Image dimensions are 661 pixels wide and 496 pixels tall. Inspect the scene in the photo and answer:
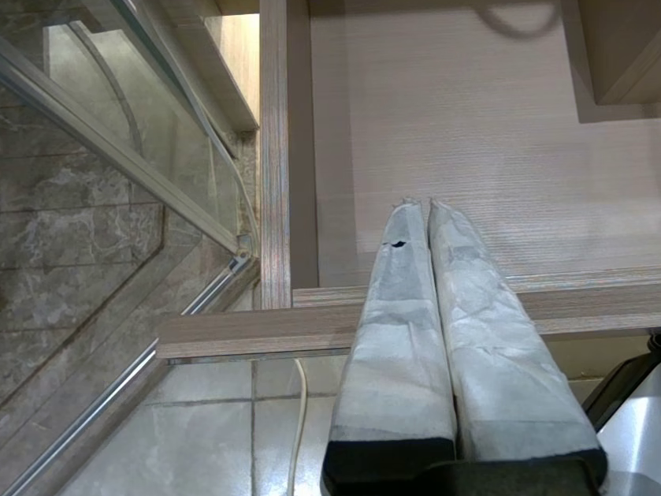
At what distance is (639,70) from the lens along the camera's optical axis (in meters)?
0.371

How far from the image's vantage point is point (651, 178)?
40.9 centimetres

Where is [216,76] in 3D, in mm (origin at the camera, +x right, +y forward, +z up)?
(-120, 562, 183)

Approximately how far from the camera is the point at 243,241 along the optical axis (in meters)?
0.654

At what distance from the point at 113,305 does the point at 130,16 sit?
15.34 inches

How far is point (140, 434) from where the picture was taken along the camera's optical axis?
0.656 metres

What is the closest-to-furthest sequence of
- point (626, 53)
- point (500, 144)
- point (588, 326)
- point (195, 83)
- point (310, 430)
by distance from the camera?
point (588, 326) < point (626, 53) < point (500, 144) < point (195, 83) < point (310, 430)

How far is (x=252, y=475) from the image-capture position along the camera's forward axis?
2.063 ft

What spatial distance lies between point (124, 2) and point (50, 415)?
0.494 m

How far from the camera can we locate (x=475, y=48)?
44.7 cm

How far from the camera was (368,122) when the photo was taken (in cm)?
44.4

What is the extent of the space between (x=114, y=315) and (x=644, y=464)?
599 millimetres

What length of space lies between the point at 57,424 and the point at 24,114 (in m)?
0.429

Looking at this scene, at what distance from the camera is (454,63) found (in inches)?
17.55

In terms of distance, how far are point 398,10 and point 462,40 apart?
0.065m

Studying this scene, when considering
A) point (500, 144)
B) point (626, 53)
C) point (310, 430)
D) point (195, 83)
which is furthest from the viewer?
point (310, 430)

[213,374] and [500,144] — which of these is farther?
[213,374]

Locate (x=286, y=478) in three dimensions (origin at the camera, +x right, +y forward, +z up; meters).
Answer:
(-0.051, 0.623, -0.275)

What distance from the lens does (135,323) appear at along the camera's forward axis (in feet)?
2.170

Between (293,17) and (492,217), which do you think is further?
(492,217)

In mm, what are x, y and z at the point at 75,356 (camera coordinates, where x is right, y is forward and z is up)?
(-314, 671, -134)

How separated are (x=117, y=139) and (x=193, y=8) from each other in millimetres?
169
